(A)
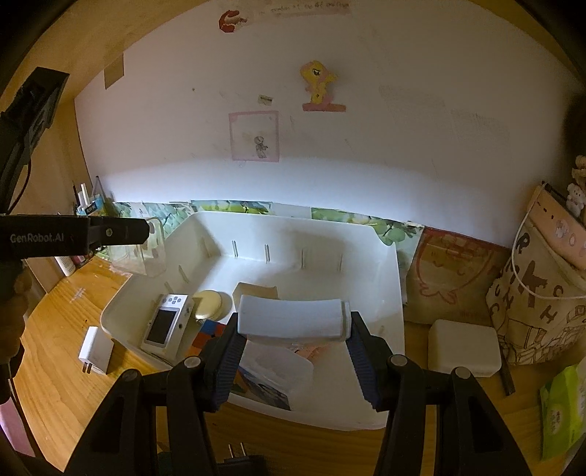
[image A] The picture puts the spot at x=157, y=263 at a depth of sixteen centimetres.
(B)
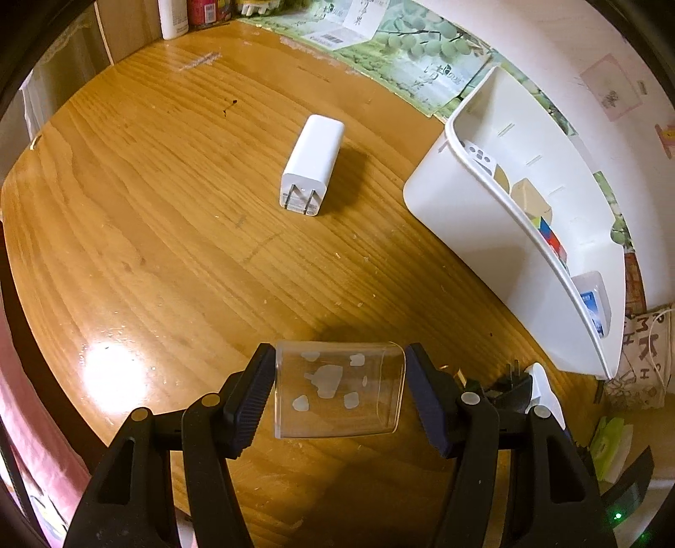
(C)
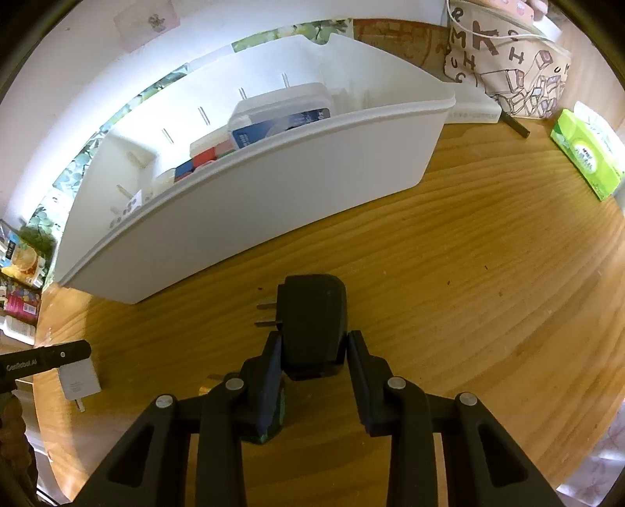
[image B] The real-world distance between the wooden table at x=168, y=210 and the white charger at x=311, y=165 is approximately eleven centimetres.
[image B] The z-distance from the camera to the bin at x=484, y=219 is fifteen centimetres.
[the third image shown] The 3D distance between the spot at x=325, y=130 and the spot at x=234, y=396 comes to eleven centimetres.
